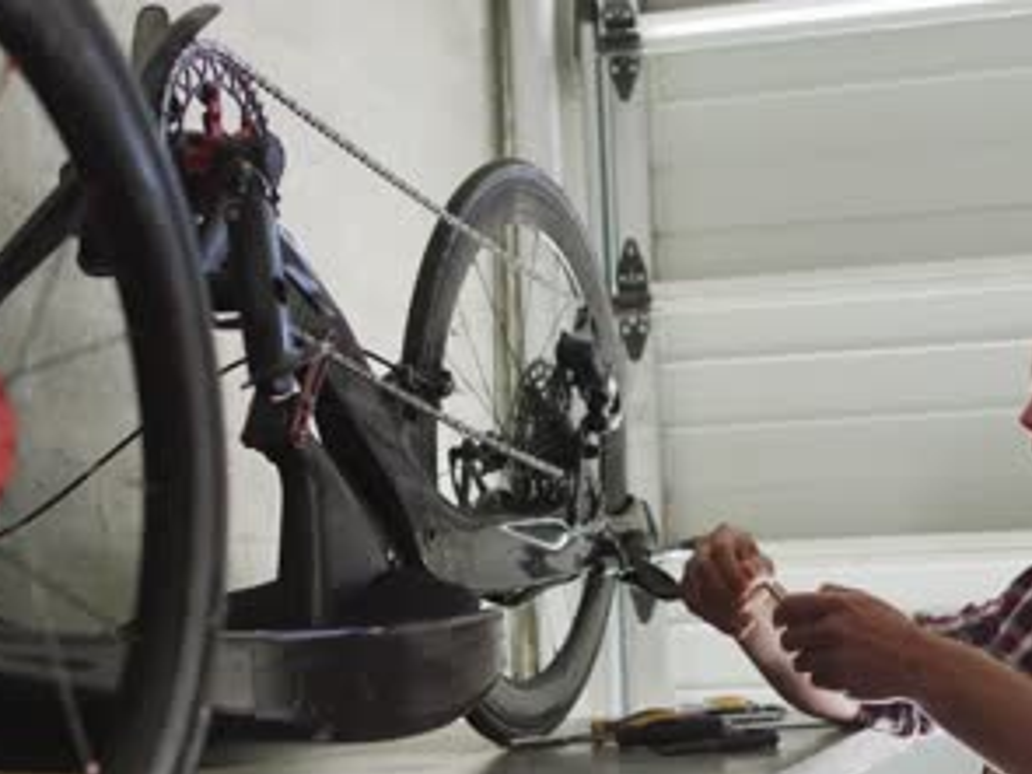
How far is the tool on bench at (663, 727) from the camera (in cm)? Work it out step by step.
Endpoints: (505, 744), (779, 734)
Physical span ~ 25.9 cm
Span in the image = sqrt((779 - 505)**2 + (744 - 734)**2) = 274 px
Focal length ~ 1670 px
Distance from the camera = focal length * physical span / span in the image = 1670 * 25.9 / 274 = 157.9 cm
